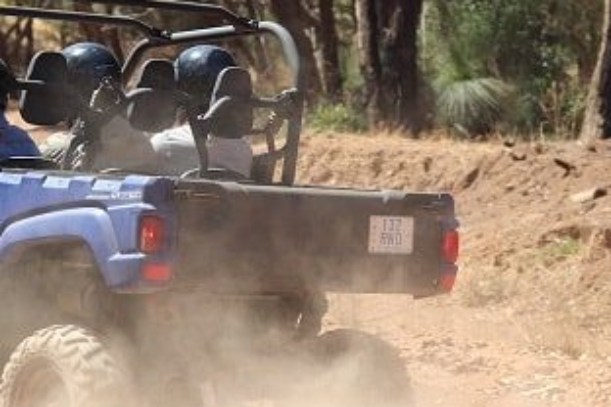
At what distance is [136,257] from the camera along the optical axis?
24.6 feet

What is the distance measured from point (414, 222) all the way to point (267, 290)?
2.41 ft

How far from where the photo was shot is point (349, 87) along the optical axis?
3260cm

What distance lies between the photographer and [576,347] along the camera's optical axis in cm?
1265

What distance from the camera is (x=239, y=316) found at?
27.7ft

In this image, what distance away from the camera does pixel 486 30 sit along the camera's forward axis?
31.3m

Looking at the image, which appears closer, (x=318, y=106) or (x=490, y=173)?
(x=490, y=173)

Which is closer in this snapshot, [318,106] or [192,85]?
[192,85]

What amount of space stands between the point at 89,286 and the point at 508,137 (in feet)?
56.8

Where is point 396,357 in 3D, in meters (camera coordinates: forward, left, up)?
(8.64, -0.37, -0.63)

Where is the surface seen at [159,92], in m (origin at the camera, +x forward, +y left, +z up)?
(8.27, 0.58, 0.44)

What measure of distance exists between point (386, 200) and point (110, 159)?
3.70 feet

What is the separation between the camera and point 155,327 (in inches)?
323

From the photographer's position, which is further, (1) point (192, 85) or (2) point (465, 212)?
(2) point (465, 212)

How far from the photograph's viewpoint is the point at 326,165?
2382 centimetres

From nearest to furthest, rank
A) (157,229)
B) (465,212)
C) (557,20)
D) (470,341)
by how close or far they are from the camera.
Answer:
(157,229), (470,341), (465,212), (557,20)

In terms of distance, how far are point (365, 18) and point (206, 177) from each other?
720 inches

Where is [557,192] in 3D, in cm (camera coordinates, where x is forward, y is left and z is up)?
(1957, -233, 10)

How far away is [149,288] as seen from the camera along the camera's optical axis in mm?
7560

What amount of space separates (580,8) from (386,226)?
2386 cm

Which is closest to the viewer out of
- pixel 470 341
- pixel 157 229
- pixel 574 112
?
pixel 157 229

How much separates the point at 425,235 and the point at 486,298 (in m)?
6.93

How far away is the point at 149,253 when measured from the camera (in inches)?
295
